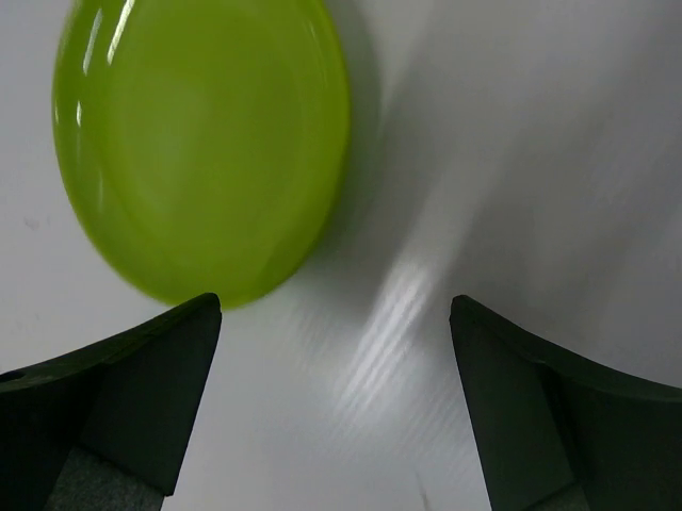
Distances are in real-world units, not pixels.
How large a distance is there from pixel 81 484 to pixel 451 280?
118mm

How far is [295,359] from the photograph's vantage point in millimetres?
184

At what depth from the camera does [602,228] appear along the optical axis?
128mm

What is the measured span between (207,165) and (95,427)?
0.127m

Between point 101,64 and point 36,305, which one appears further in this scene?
point 36,305

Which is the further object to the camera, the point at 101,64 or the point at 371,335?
the point at 101,64

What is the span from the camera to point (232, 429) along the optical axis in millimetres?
206

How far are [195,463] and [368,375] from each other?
4.78 inches

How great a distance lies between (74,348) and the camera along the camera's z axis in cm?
25.1

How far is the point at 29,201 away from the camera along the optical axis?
0.812ft

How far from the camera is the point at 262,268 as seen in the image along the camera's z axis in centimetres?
17.5

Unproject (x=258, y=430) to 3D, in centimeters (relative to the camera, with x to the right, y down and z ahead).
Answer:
(-4.4, 8.5, 19.9)

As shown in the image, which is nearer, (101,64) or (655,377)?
(655,377)

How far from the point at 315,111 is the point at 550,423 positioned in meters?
0.124

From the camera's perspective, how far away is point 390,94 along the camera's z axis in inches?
5.86

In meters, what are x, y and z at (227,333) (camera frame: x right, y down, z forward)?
(-0.058, 0.038, 0.198)

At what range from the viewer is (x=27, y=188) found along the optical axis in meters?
0.246

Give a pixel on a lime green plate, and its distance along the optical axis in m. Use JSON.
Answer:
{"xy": [204, 137], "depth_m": 0.181}
